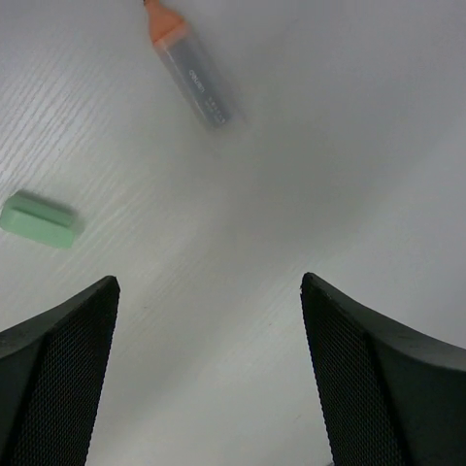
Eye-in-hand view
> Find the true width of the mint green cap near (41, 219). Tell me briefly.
Something like 2.7 cm.
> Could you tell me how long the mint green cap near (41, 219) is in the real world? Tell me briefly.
Estimated 4.9 cm.
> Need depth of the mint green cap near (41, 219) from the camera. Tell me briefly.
Looks like 23.3 cm.
